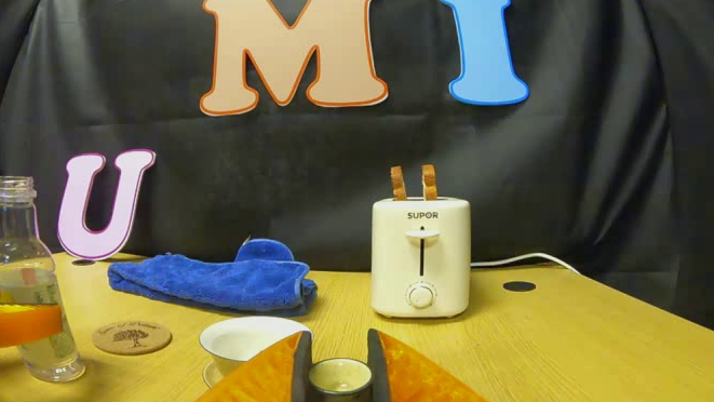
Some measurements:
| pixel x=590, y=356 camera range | 26 centimetres |
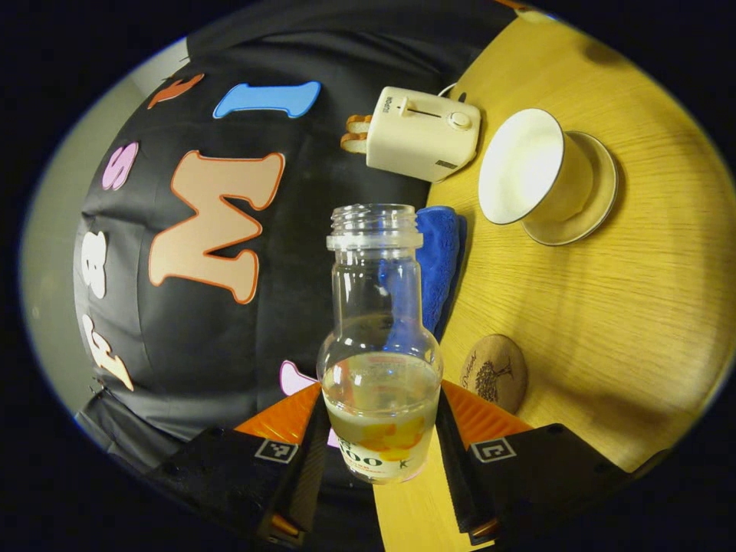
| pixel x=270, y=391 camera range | 50 centimetres |
